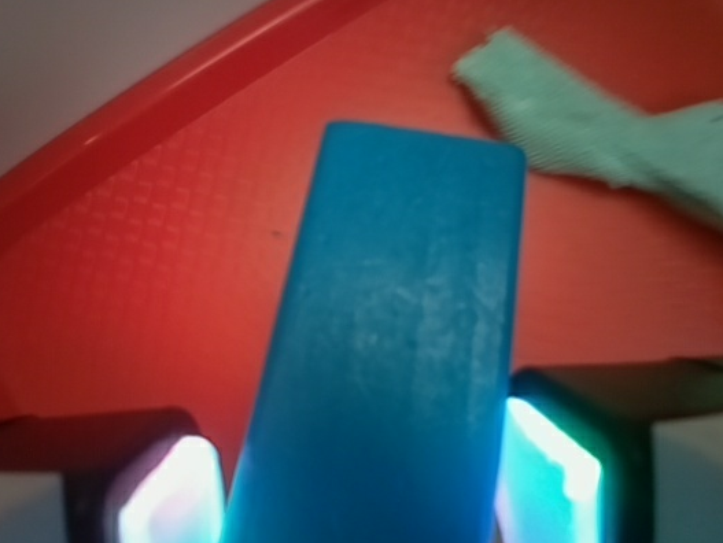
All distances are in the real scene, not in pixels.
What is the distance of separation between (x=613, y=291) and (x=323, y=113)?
0.147 metres

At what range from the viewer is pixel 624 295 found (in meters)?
0.195

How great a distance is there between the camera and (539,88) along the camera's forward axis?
19.0 cm

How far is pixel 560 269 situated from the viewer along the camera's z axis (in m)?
0.194

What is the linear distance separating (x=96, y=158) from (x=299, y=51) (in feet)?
0.316

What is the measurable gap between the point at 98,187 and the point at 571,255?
0.204 meters

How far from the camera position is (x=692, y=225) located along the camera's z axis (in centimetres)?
19.6

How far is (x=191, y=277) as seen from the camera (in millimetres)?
187

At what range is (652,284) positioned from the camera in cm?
19.6

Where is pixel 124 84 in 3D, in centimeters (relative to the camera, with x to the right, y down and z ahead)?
(-10.0, -7.9, 18.1)

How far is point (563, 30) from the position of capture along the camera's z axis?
0.195 m

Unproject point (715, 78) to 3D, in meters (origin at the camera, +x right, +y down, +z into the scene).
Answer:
(0.168, -0.091, 0.199)

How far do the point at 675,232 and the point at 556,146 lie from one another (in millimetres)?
69

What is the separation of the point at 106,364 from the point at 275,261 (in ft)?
0.272

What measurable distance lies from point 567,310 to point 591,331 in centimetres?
1.4

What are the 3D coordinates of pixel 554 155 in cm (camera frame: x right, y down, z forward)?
(8.1, -4.8, 18.6)

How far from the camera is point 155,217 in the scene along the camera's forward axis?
186 millimetres

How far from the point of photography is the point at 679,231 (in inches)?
7.71
